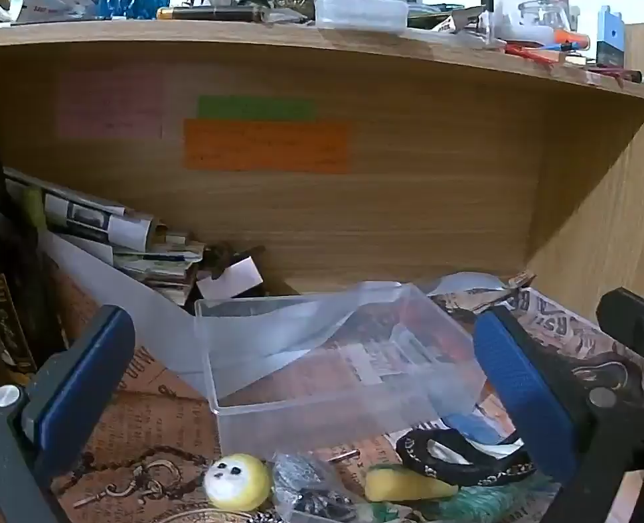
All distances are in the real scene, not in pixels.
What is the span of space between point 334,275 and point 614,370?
411mm

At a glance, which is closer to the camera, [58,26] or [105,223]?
[58,26]

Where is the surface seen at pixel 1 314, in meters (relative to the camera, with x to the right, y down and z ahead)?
(-0.260, 0.057, 0.258)

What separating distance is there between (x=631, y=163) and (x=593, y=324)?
218 millimetres

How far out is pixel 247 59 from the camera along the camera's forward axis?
41.0 cm

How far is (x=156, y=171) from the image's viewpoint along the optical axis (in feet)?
1.53

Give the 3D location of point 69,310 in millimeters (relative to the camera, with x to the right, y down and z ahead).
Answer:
(-236, 56, 331)

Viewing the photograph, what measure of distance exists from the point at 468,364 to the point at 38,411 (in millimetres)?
349

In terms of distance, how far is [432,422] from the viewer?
0.38 m

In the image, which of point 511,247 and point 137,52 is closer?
point 137,52

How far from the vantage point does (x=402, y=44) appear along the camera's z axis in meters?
0.26

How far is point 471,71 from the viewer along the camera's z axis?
1.055 feet

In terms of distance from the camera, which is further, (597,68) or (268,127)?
(268,127)

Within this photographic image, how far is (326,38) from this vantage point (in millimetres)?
250

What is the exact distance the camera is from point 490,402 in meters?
0.40

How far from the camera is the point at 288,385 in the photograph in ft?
1.37

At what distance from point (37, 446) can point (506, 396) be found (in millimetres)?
103
